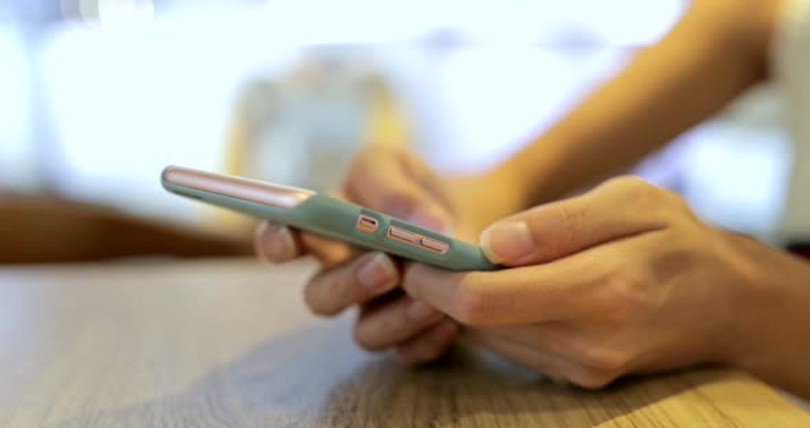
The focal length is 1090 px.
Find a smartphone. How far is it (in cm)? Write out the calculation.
Pixel: (326, 218)
Opposite edges: (164, 172), (496, 268)
Size in pixels = sqrt((496 - 164)**2 + (268 - 172)**2) = 346 px
Physical size ~ 13.8 cm
Depth = focal length * physical size / size in pixels = 1090 * 13.8 / 346 = 43.5 cm
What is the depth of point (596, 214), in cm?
46.7
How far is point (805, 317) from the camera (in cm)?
52.5
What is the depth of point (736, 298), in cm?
50.2
